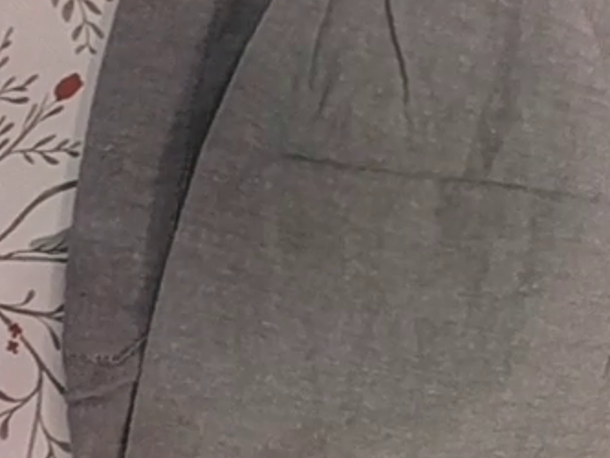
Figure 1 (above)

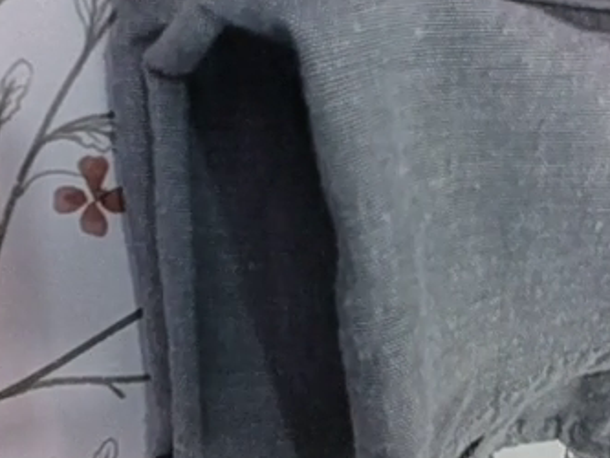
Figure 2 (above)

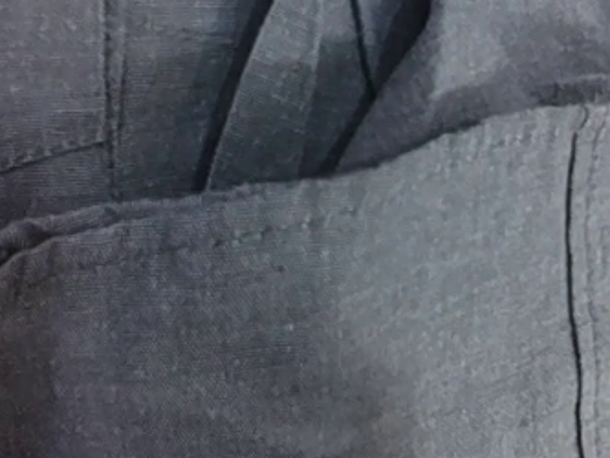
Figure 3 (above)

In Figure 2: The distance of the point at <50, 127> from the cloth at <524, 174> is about 7 centimetres.
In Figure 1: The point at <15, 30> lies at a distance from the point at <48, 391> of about 11 centimetres.
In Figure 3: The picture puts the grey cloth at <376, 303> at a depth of 10 centimetres.
